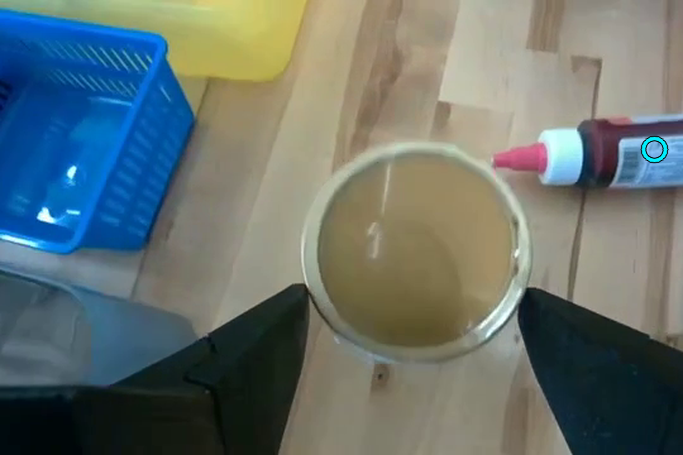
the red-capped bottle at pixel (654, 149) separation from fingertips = 146 mm
